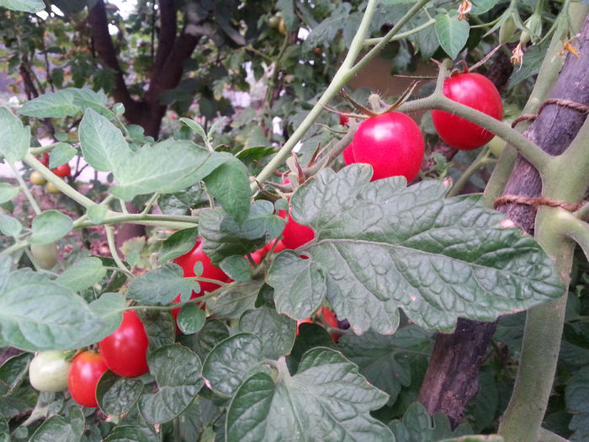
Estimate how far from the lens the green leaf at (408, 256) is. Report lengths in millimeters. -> 218
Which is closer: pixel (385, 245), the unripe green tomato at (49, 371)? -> pixel (385, 245)
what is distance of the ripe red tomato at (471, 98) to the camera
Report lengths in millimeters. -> 289
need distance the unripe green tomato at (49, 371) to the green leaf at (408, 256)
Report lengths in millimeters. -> 180
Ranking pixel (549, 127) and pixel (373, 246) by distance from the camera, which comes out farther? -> pixel (549, 127)
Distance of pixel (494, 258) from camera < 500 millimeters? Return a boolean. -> True
